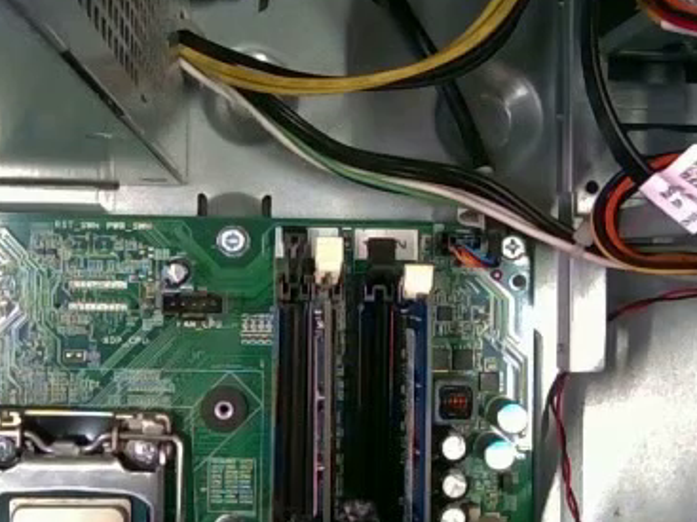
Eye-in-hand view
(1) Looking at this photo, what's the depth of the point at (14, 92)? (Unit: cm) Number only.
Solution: 9
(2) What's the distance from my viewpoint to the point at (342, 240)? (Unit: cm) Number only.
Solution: 19
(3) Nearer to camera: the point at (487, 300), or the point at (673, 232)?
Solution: point at (673, 232)
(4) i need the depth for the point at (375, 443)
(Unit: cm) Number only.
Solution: 18
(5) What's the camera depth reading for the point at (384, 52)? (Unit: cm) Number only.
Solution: 21
